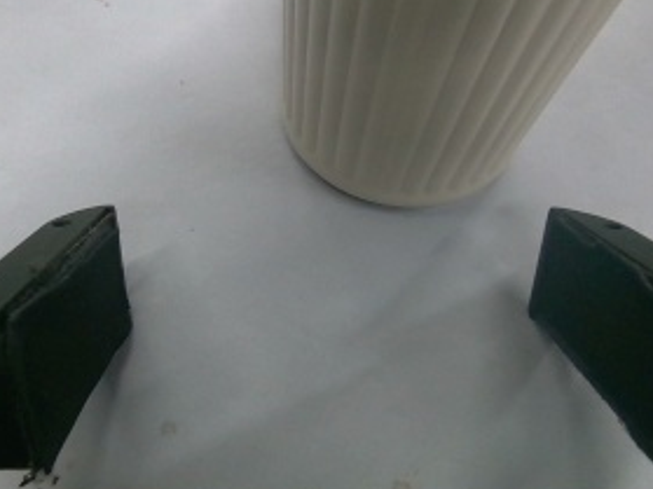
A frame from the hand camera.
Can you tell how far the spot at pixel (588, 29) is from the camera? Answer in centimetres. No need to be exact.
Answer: Approximately 8 centimetres.
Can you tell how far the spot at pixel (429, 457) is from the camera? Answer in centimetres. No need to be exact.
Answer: Approximately 9 centimetres.
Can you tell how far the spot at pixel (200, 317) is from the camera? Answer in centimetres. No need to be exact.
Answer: Approximately 10 centimetres.
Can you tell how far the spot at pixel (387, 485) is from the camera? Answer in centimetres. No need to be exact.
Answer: Approximately 9 centimetres.
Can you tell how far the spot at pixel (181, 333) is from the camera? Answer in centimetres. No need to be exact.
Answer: Approximately 10 centimetres.
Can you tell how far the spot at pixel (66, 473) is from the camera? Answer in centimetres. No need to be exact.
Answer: Approximately 9 centimetres.
